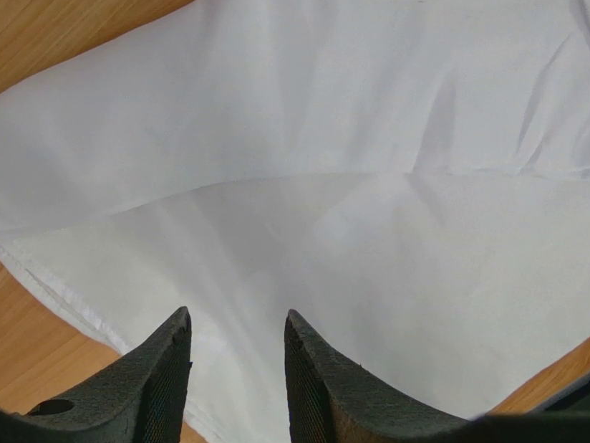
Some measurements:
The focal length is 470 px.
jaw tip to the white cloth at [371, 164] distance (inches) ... 6.0
